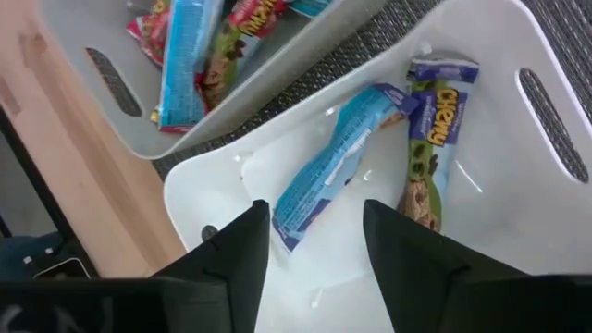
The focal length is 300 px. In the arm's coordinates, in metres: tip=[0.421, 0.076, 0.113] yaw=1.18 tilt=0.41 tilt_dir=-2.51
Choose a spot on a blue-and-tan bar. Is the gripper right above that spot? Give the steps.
Blue-and-tan bar: at (326, 172)
Where the gripper would land: (365, 169)
Error right in the image ≈ -0.020 m
Error up in the image ≈ 0.001 m
Image right, in the arm's axes = (cos(yaw), sin(yaw)) = (cos(1.18), sin(1.18)) = (0.381, 0.925)
Image up, in the arm's axes = (-sin(yaw), cos(yaw)) = (-0.925, 0.381)
Move = error right × image right + error up × image up = -0.020 × (0.381, 0.925) + 0.001 × (-0.925, 0.381) = (-0.009, -0.018) m
New position = tip + move = (0.421, 0.076) + (-0.009, -0.018) = (0.412, 0.058) m
Distance to move = √((-0.009)² + (-0.018)²) = 0.02012 m
Lined up (within 0.02 m)? 0.02012 ≥ 0.02, so no
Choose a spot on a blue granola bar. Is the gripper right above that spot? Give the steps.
Blue granola bar: at (343, 158)
Where the gripper would land: (365, 169)
Error right in the image ≈ -0.009 m
Error up in the image ≈ 0.010 m
Image right, in the arm's axes = (cos(yaw), sin(yaw)) = (cos(1.18), sin(1.18)) = (0.381, 0.925)
Image up, in the arm's axes = (-sin(yaw), cos(yaw)) = (-0.925, 0.381)
Move = error right × image right + error up × image up = -0.009 × (0.381, 0.925) + 0.010 × (-0.925, 0.381) = (-0.013, -0.005) m
New position = tip + move = (0.421, 0.076) + (-0.013, -0.005) = (0.408, 0.071) m
Distance to move = √((-0.013)² + (-0.005)²) = 0.014 m
Lined up (within 0.02 m)? 0.014 < 0.02, so yes
